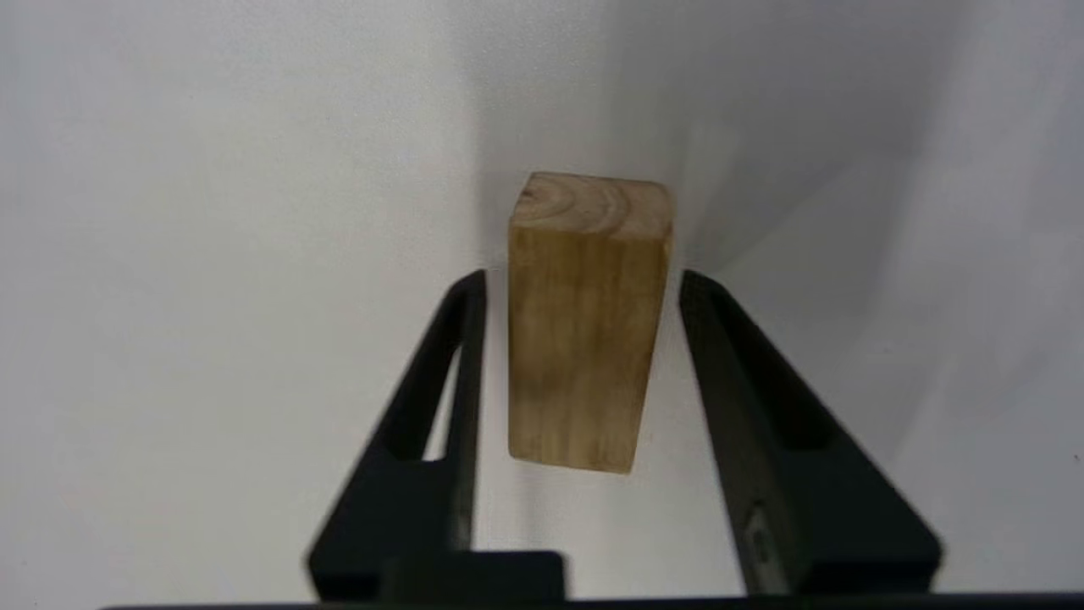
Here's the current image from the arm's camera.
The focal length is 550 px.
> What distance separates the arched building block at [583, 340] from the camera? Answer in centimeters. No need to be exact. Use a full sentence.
Seen from the camera, the arched building block at [583, 340] lies at a depth of 11 cm.
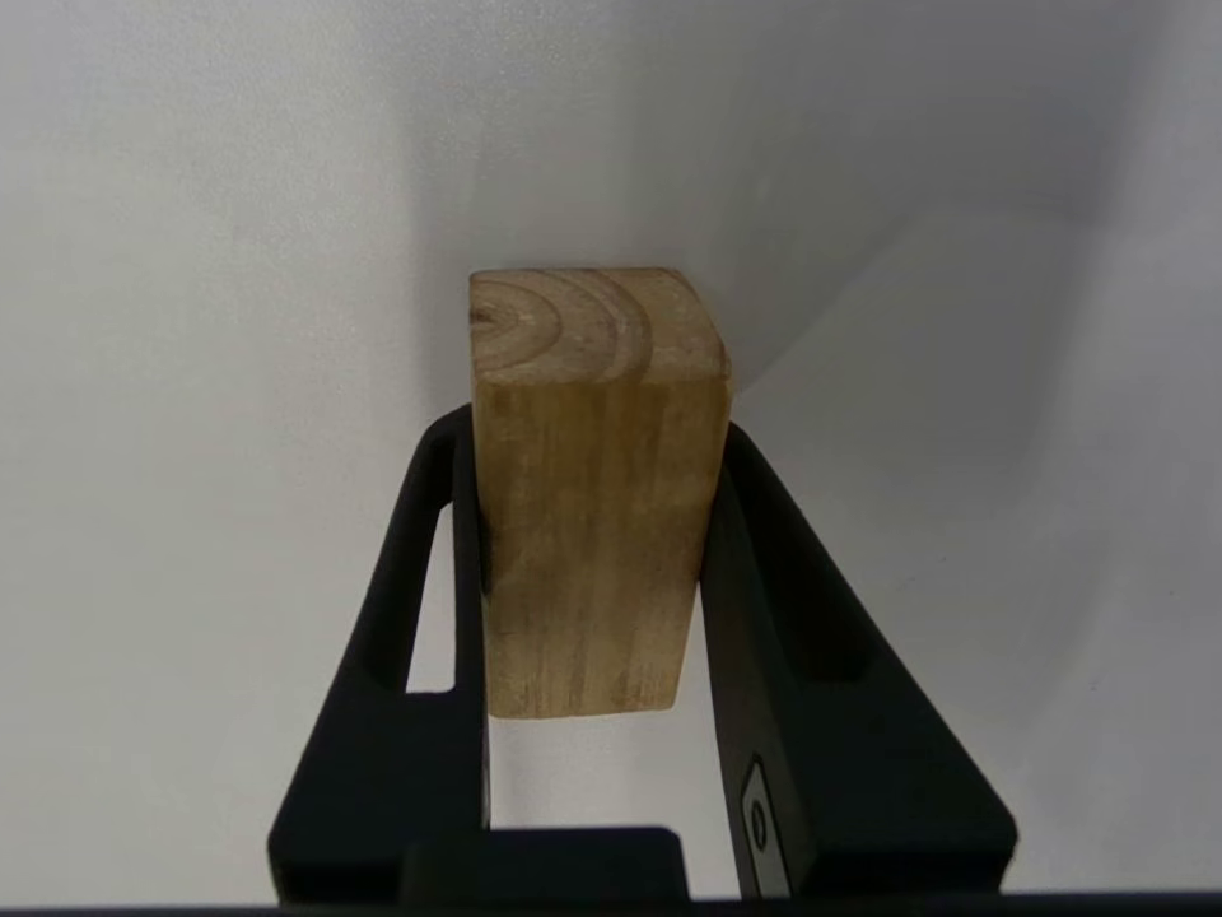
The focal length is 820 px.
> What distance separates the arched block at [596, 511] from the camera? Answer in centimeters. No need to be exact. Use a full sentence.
Seen from the camera, the arched block at [596, 511] lies at a depth of 9 cm.
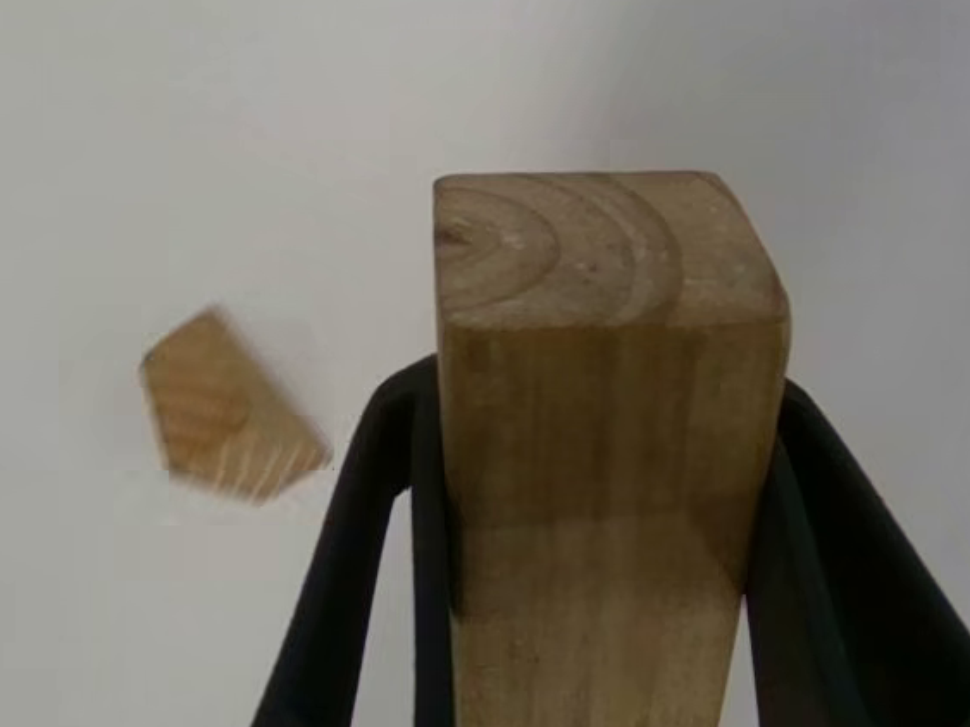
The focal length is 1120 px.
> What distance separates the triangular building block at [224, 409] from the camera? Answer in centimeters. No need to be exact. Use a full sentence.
Seen from the camera, the triangular building block at [224, 409] lies at a depth of 26 cm.
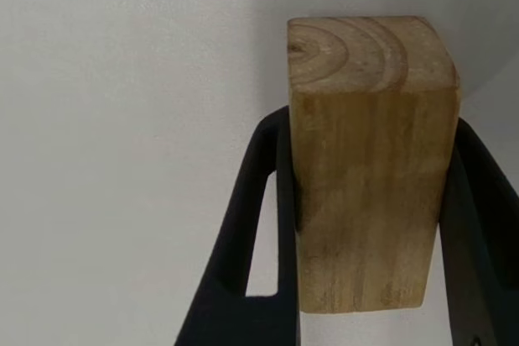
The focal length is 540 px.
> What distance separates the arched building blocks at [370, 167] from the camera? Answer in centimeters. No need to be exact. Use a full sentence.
Seen from the camera, the arched building blocks at [370, 167] lies at a depth of 10 cm.
